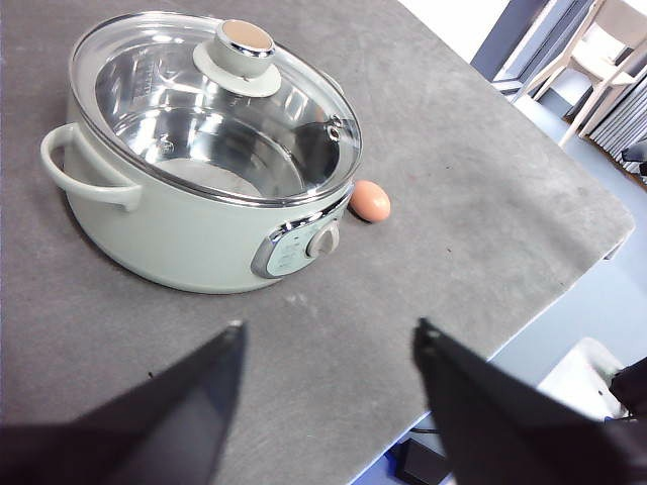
Prompt: Give me the range from the camera to the egg @ (371,200). (Unit: meters)
Response: 0.547 meters.

Prompt: how much behind the surface at (144,167) is the surface at (279,427)
(Unit: meters)
Response: 0.059 meters.

Prompt: I want to know how far the pot @ (173,227) is from the camera. (Unit: meters)
Response: 0.335 meters.

Prompt: Quick check: how far is the surface at (121,141) from the egg @ (371,200) (meters)?
Response: 0.302 meters.

Prompt: Camera-wise, the surface at (270,367) or the surface at (121,141), which is closer?
Response: The surface at (121,141).

Prompt: depth of the surface at (340,144)
(Unit: meters)
Response: 0.427 meters.

Prompt: Now determine: the surface at (347,390) or the surface at (53,461), which is farther from the camera?
Response: The surface at (347,390).

Prompt: Say how far the surface at (340,144) is from the pot @ (173,227). (Unit: meters)
Response: 0.174 meters.

